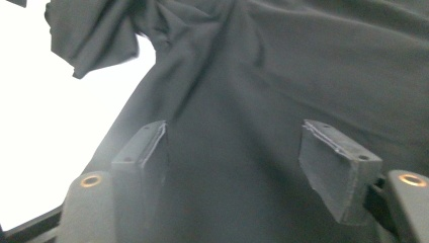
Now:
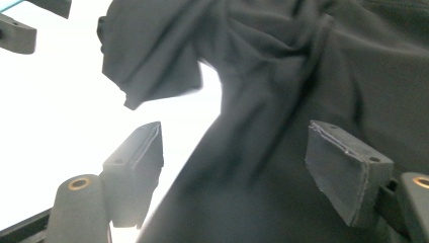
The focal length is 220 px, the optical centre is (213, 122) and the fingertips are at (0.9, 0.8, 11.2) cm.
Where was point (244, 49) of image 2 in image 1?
[170, 18]
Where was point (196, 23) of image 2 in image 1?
[131, 1]
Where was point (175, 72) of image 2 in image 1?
[115, 43]
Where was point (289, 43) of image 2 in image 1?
[209, 11]
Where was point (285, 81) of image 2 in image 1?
[204, 43]
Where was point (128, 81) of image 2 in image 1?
[75, 56]
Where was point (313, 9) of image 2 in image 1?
out of view
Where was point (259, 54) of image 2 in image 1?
[183, 22]
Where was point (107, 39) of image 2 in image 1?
[54, 21]
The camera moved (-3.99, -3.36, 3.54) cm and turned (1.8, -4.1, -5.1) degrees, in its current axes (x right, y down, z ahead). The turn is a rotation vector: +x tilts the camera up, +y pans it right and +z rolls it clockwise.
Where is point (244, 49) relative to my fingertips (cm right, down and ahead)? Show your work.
Match in image 1: (170, 18)
Lens distortion: small
Corrected for the turn = (170, 18) rotated by (-1.8, 4.1, 5.1) degrees = (195, 25)
Shift in x = 195 - 244 = -49 px
Pixels from centre = 195 - 213 = -18 px
Depth = (focal length * move right - pixels from centre * move ahead) / shift = (220 * (-3.99) - (-18) * 3.54) / (-49) = (-877.8 - (-63.72)) / (-49) = -814.08 / (-49) = 16.6 cm
Right of the camera = (x - centre x) * depth / focal length = (244 - 213) * 16.6 / 220 = 2.3 cm
Down from the camera = (y - centre y) * depth / focal length = (49 - 122) * 16.6 / 220 = -5.5 cm
From the fingertips = (right, down, depth) - fingertips = (2.3, -5.5, 16.6) - (0.9, 0.8, 11.2) = (1.4, -6.3, 5.4) cm
Is that point where the fingertips would close? no
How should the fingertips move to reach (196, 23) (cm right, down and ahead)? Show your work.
Match in image 1: (131, 1)
Lens distortion: small
Corrected for the turn = (131, 1) rotated by (-1.8, 4.1, 5.1) degrees = (160, 7)
Shift in x = 160 - 196 = -36 px
Pixels from centre = 160 - 213 = -53 px
Depth = (focal length * move right - pixels from centre * move ahead) / shift = (220 * (-3.99) - (-53) * 3.54) / (-36) = (-877.8 - (-187.62)) / (-36) = -690.18 / (-36) = 19.2 cm
Right of the camera = (x - centre x) * depth / focal length = (196 - 213) * 19.2 / 220 = -1.5 cm
Down from the camera = (y - centre y) * depth / focal length = (23 - 122) * 19.2 / 220 = -8.6 cm
From the fingertips = (right, down, depth) - fingertips = (-1.5, -8.6, 19.2) - (0.9, 0.8, 11.2) = (-2.4, -9.4, 8.0) cm
Is that point where the fingertips would close? no
